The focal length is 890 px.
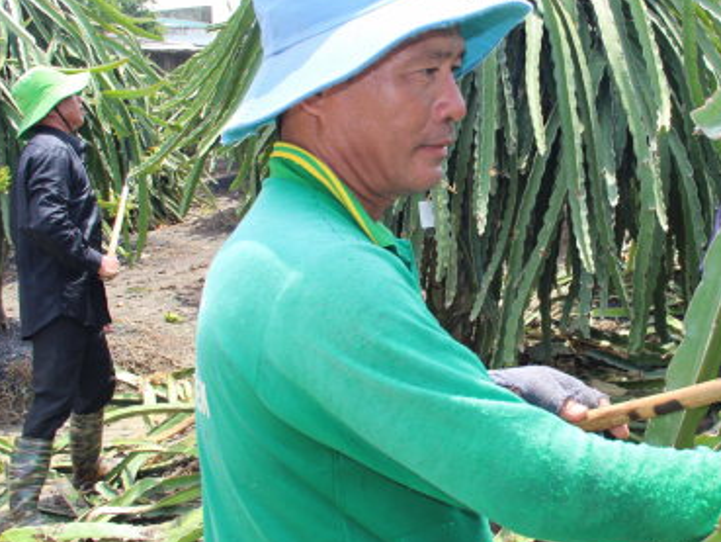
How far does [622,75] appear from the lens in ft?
11.3

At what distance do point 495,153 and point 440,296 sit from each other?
2.91 feet

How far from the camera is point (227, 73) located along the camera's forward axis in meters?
3.97

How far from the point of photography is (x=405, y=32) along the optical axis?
1.27 metres

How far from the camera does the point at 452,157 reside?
148 inches

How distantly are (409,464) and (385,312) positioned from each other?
18cm

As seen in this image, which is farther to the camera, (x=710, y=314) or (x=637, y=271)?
(x=637, y=271)

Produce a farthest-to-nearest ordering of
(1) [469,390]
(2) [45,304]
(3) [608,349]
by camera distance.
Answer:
(3) [608,349]
(2) [45,304]
(1) [469,390]

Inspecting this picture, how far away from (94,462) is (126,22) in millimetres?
3288

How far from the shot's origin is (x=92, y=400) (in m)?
4.62

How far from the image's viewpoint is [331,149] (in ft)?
4.52

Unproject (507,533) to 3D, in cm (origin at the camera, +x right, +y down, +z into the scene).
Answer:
(58, 104, 352)

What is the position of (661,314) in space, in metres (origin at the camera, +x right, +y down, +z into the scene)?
(1.53, 0.22, 4.40)

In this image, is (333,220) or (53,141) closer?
(333,220)

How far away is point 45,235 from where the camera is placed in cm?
424

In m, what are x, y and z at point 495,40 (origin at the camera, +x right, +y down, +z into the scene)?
(0.26, -0.45, 1.72)

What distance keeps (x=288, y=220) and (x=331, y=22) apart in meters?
0.32

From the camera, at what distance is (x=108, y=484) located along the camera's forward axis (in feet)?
15.7

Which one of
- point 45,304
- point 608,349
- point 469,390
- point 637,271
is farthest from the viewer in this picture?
point 608,349

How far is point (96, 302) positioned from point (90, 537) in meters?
1.10

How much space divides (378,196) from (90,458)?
148 inches

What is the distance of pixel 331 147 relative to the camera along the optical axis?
54.3 inches

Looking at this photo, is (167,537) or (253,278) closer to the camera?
(253,278)
